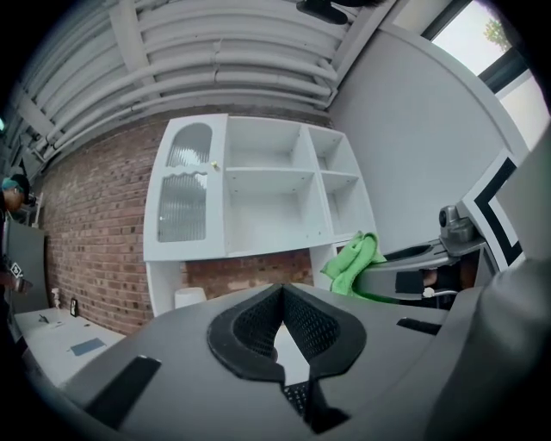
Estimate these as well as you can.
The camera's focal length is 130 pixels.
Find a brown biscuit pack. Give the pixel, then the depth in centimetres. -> Not visible.
Relative to the camera, is the point at 201,116 farther off than the point at 244,301? -> Yes.
Compare the point at 161,221 with the point at 173,293: which one is closer to the camera? -> The point at 161,221.
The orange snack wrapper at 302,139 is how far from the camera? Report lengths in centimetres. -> Orange snack wrapper not visible.
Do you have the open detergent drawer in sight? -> No.
